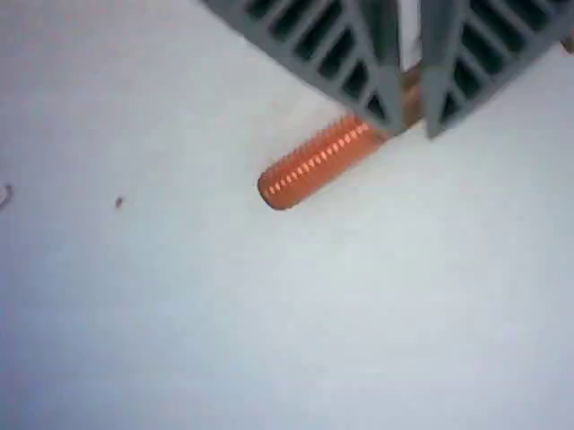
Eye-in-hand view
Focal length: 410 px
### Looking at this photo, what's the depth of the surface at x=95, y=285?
178 mm

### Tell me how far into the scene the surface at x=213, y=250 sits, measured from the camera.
186 mm

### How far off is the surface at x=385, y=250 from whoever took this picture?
186 mm

